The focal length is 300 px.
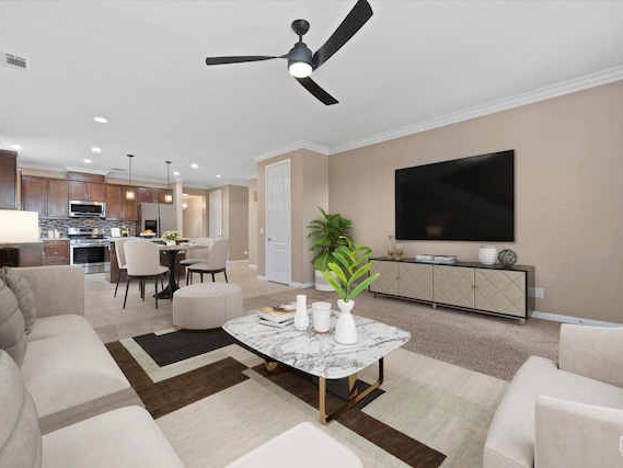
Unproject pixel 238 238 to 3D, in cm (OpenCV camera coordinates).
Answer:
(-231, 13, 938)

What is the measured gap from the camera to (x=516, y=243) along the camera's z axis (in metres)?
3.65

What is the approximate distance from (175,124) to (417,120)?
3593 millimetres

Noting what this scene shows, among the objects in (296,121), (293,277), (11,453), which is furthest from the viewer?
(293,277)

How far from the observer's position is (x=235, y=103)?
12.4ft

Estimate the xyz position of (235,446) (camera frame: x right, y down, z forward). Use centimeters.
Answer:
(-37, 103, 145)

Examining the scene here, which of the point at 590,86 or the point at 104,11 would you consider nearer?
the point at 104,11

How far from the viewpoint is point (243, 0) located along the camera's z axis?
2.10 metres

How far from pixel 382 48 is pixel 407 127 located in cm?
209

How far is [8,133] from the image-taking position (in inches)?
192

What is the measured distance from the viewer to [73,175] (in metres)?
7.35

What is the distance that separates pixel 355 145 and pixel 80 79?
3.91 m

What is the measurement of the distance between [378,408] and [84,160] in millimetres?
7935

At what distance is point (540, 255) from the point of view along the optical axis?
3.48 meters

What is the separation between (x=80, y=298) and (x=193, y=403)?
1390mm

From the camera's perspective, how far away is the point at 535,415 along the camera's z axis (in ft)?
2.71

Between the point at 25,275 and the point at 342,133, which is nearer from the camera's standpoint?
the point at 25,275

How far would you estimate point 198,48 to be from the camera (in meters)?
2.66

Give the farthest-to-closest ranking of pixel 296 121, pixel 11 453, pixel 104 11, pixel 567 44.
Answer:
pixel 296 121
pixel 567 44
pixel 104 11
pixel 11 453

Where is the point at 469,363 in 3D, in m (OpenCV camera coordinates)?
(1.25, 1.02, 2.34)

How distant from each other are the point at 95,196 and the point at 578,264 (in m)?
9.54

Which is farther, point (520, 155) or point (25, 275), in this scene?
point (520, 155)

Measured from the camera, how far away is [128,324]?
10.7ft
